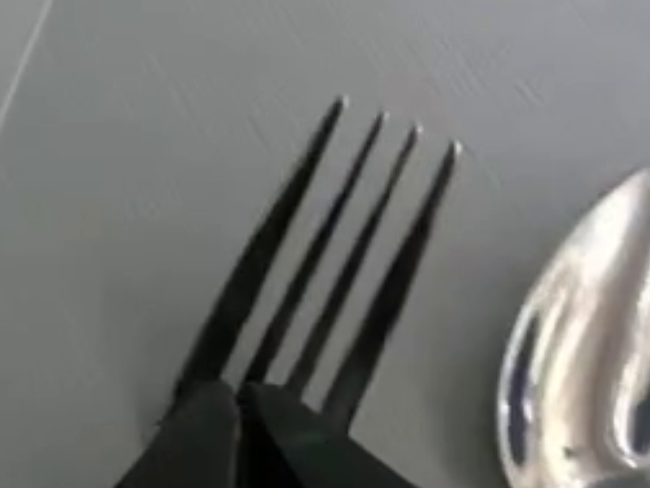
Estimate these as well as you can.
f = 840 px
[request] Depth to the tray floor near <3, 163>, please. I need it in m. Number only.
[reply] 0.120
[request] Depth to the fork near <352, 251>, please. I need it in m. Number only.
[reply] 0.132
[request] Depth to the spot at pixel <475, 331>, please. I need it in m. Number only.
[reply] 0.133
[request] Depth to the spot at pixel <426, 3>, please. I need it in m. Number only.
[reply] 0.153
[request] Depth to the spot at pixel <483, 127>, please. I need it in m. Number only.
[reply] 0.146
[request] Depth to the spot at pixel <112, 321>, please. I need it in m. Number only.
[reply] 0.117
